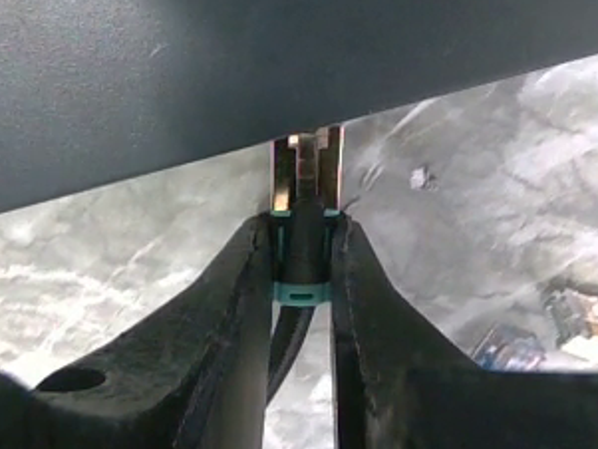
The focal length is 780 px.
(1) Give the depth of the spot at pixel <287, 217> relative to the camera. Answer in mm. Return JSON.
Solution: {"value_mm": 138}
(2) From where the camera sits, does the spot at pixel <503, 104> lie nearer than the spot at pixel <432, 74>? Return JSON.
Solution: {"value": false}
(3) Give the 3D distance separating the spot at pixel <287, 217> and the spot at pixel <102, 28>. Answer in mm. Return JSON.
Solution: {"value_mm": 48}
